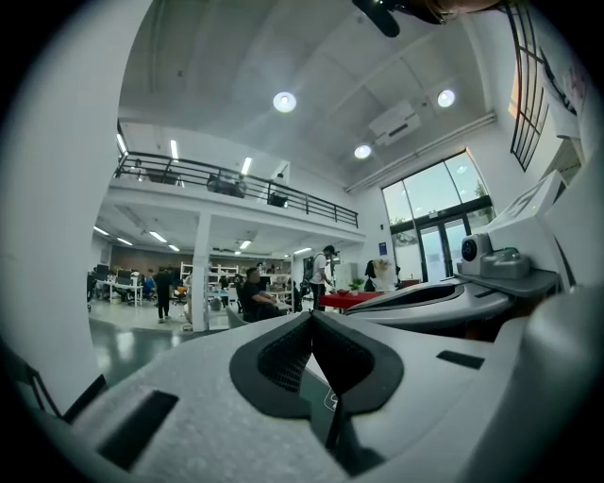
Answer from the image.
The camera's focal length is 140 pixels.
Q1. How far is pixel column 320, row 188 from me, looking through this camera in m? No need to be exact. Digits only.
A1. 5.2

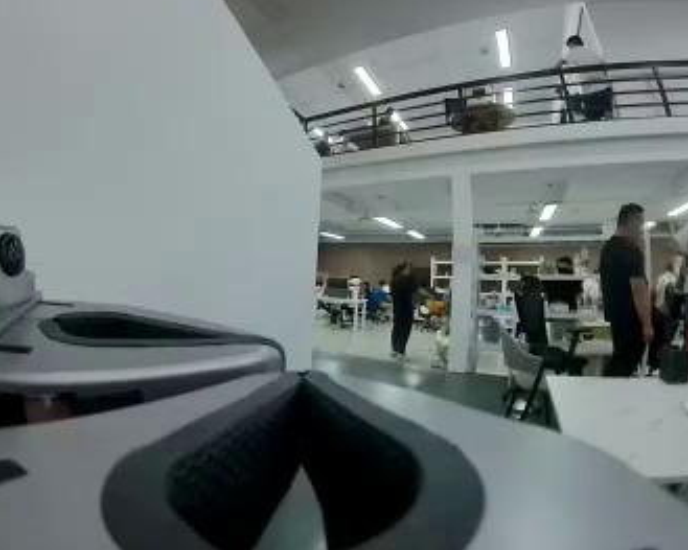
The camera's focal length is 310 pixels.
Q2. How far is pixel column 308, row 222 from me, looking through this camera in m? No need to be exact. Digits only.
A2. 2.3

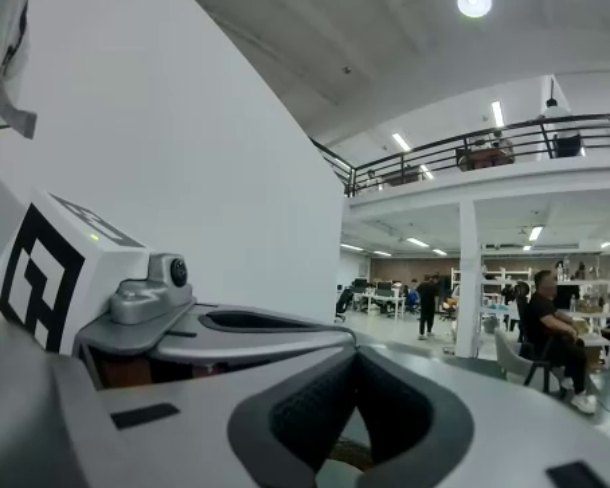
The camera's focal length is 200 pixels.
Q3. How far is pixel column 370, row 102 from me, looking through this camera in m? No need to be exact. Digits only.
A3. 4.1

